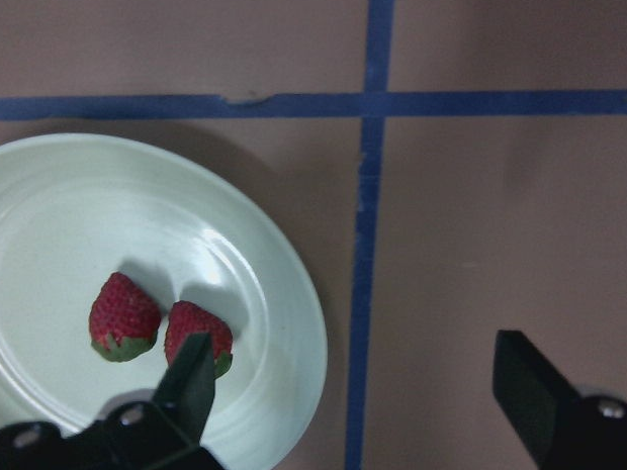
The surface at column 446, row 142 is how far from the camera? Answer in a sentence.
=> It's about 7.9 in away.
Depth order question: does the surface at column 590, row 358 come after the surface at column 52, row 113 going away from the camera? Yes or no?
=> Yes
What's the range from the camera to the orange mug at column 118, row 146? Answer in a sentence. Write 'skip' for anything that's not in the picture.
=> skip
